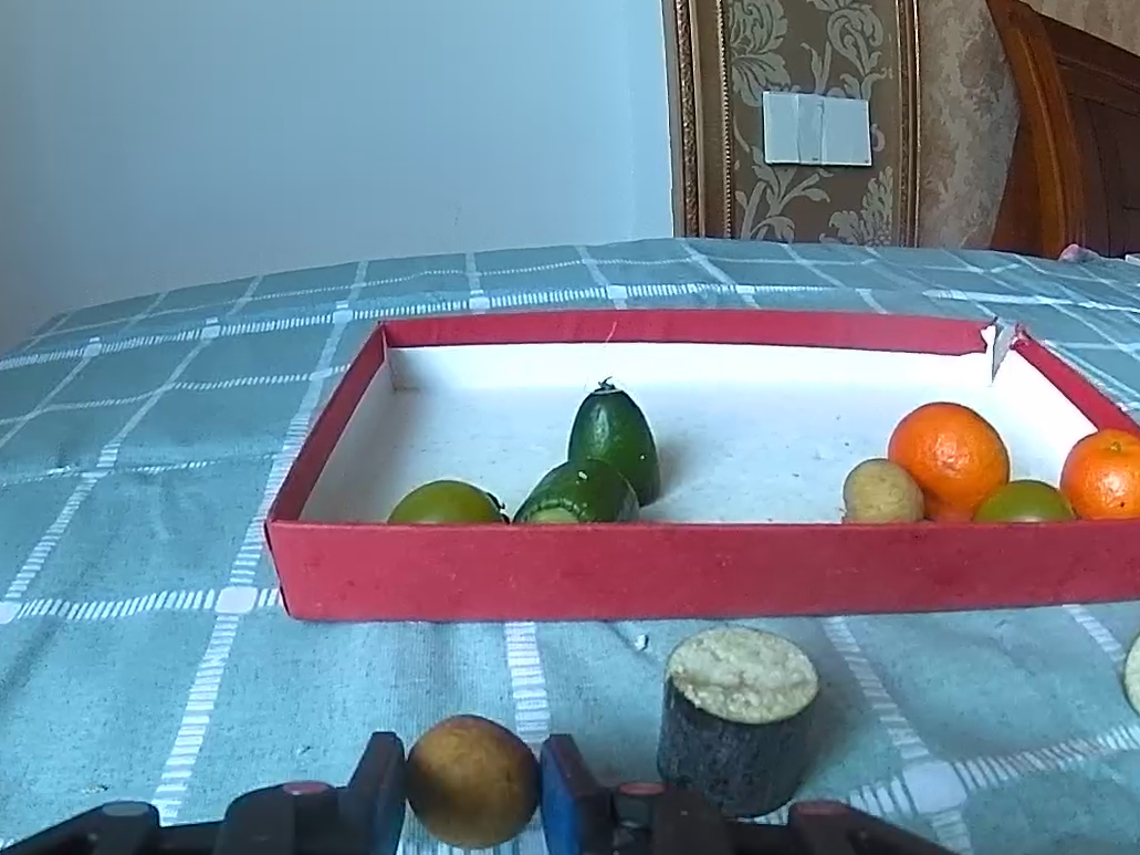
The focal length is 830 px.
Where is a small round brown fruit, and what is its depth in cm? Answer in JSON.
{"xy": [472, 781], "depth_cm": 13.8}
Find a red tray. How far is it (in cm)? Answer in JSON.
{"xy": [719, 576], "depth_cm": 21.4}
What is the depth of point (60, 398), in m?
0.445
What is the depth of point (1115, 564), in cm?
19.9
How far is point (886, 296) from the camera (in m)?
0.504
